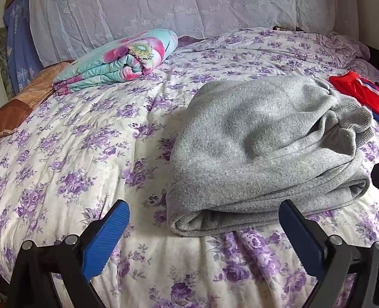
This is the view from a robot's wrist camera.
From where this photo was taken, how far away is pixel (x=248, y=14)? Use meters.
0.616 meters
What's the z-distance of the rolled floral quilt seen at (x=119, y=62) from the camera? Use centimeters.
48.2 centimeters
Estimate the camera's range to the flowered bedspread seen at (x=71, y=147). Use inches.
10.9 inches
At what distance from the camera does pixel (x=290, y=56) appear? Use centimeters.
56.2 centimeters
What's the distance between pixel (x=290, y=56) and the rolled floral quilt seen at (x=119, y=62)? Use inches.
24.6 inches
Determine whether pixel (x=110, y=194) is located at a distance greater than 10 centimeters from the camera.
yes
